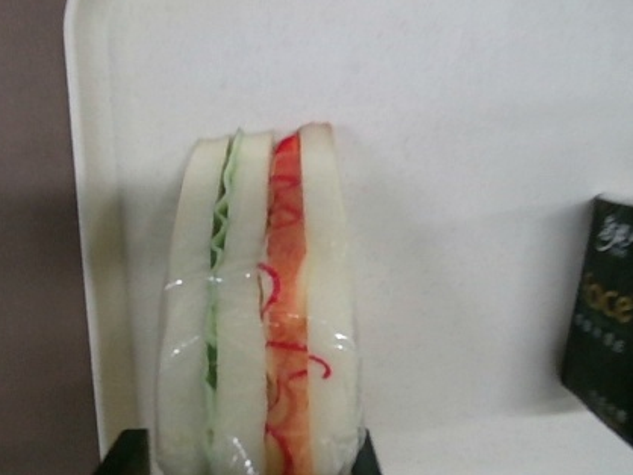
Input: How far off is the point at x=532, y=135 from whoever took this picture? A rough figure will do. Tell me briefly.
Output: In camera coordinates, the point at x=532, y=135 has a depth of 0.21 metres.
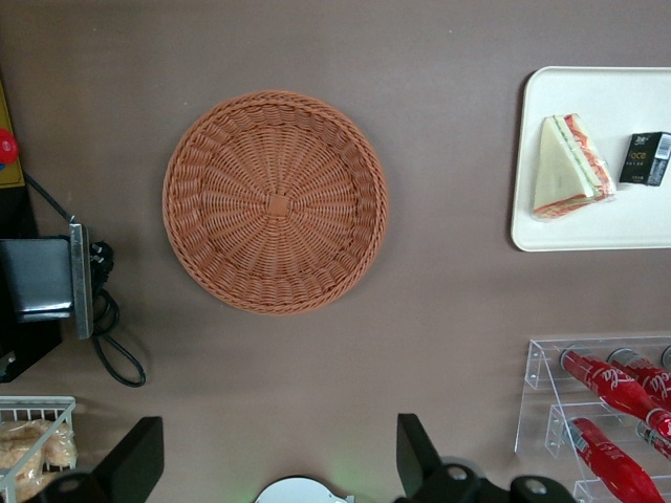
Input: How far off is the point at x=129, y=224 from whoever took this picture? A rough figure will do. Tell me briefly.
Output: In camera coordinates, the point at x=129, y=224 has a depth of 0.57 metres.
